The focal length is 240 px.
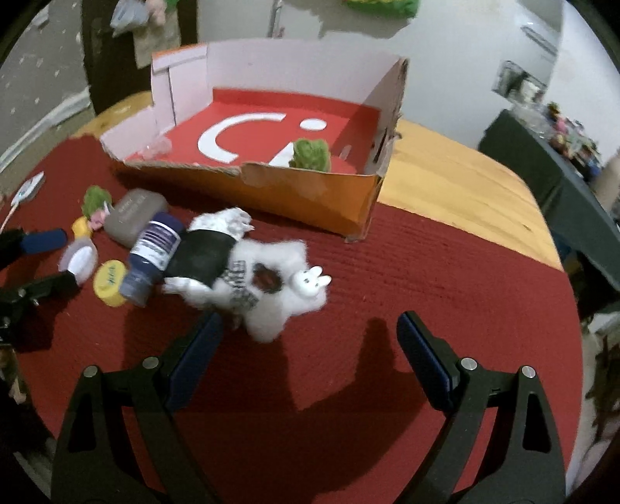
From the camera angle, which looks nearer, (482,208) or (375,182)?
(375,182)

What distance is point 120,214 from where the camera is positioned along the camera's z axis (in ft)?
0.441

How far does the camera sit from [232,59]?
9.75 inches

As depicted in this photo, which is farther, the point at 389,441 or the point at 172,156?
the point at 172,156

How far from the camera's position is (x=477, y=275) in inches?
5.88

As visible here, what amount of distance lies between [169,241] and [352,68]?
0.270 m

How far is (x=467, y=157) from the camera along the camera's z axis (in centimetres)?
28.6

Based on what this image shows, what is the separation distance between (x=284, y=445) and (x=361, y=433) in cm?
3.7

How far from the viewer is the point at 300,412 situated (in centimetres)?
9.3

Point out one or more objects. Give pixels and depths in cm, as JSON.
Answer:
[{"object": "white plush", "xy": [279, 287], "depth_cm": 12.2}]

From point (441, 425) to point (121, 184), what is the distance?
0.322 meters

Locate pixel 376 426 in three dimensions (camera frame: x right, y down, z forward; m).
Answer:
(0.033, 0.088, 0.090)

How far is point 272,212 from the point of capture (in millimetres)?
157

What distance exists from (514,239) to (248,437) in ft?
0.944

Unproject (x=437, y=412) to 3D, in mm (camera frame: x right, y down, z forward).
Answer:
(70, 89, 92)

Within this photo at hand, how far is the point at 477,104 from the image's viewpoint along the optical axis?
2.567 ft

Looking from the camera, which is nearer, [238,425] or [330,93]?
[238,425]

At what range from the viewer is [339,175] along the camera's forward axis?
0.115 m
